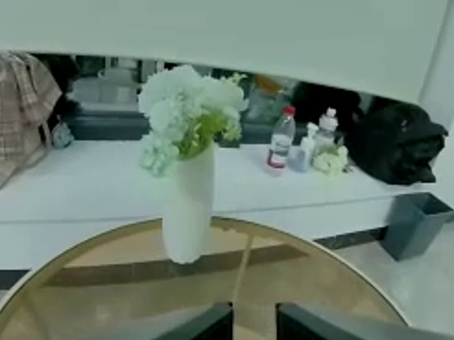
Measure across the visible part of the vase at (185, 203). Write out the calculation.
Actual span ≈ 6.7 cm
Endpoints: (165, 202), (213, 205)
Span in the image = √((213 − 165)² + (205 − 202)²) = 48 px
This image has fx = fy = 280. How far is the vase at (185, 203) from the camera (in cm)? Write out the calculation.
Distance from the camera = focal length × actual span ÷ span in the image = 280 × 6.7 ÷ 48 = 39.1 cm
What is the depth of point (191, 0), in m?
0.685
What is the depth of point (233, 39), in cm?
77.9
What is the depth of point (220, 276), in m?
0.564
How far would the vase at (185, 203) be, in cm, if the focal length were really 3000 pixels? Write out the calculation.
Distance from the camera = focal length × actual span ÷ span in the image = 3000 × 6.7 ÷ 48 = 418.8 cm
